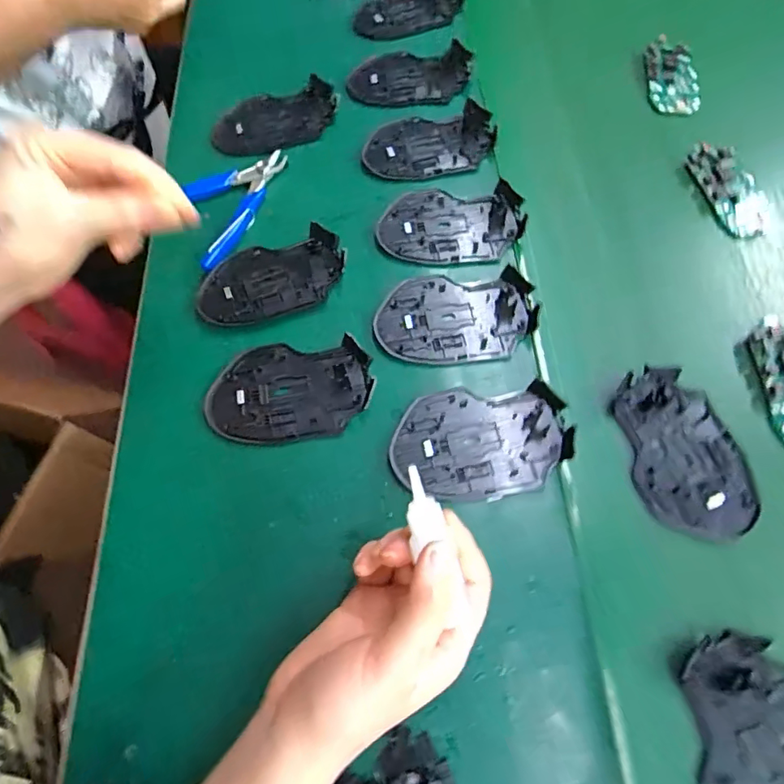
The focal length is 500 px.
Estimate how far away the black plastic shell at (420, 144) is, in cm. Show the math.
Edge pixels: (363, 168), (496, 127)
Real span ≈ 12.2 cm
Span in pixels = √((496 - 363)² + (168 - 127)²) = 139 px
Depth = focal length · real span / span in pixels = 500 · 12.2 / 139 = 43.9 cm
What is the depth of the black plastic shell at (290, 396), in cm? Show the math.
Edge pixels: (203, 406), (374, 378)
Real span ≈ 12.2 cm
Span in pixels = √((374 - 203)² + (406 - 378)²) = 173 px
Depth = focal length · real span / span in pixels = 500 · 12.2 / 173 = 35.3 cm
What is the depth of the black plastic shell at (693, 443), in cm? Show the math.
Edge pixels: (627, 373), (732, 541)
Real span ≈ 13.1 cm
Span in pixels = √((732 - 627)² + (541 - 373)²) = 198 px
Depth = focal length · real span / span in pixels = 500 · 13.1 / 198 = 33.1 cm
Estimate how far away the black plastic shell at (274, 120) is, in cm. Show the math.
Edge pixels: (212, 146), (337, 98)
Real span ≈ 12.4 cm
Span in pixels = √((337 - 212)² + (146 - 98)²) = 134 px
Depth = focal length · real span / span in pixels = 500 · 12.4 / 134 = 46.3 cm
